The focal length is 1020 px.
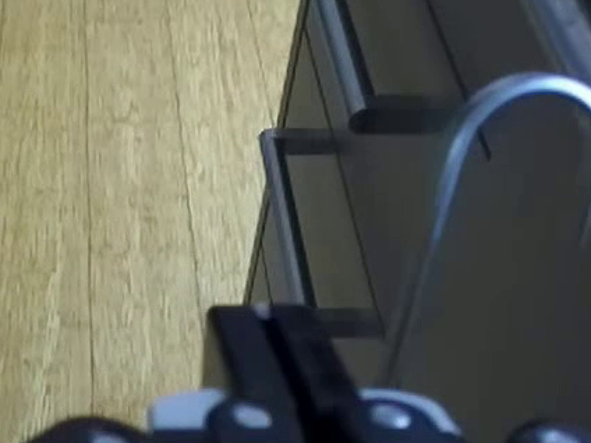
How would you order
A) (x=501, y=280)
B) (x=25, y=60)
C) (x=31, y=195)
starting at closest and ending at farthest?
(x=501, y=280) → (x=31, y=195) → (x=25, y=60)

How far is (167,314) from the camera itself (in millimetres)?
1201

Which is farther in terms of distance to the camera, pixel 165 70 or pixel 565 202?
pixel 165 70

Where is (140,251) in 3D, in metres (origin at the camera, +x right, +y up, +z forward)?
(-0.192, -0.036, 1.258)

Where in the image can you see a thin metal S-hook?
(538, 85)

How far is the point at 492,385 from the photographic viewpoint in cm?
38.8

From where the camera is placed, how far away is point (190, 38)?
5.129ft

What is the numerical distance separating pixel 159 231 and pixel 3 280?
0.210 metres

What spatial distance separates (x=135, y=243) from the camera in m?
1.268

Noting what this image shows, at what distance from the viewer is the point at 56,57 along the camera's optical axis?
4.886ft

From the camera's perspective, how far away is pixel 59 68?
1471mm

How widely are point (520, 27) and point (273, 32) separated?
1254mm

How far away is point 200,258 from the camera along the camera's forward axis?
1267mm

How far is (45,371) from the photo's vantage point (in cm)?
111.4

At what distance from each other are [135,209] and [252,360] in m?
1.172

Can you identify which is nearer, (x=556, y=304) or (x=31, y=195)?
(x=556, y=304)

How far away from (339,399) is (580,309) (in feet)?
0.639

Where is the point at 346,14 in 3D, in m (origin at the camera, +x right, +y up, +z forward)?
(0.023, 0.104, 0.538)
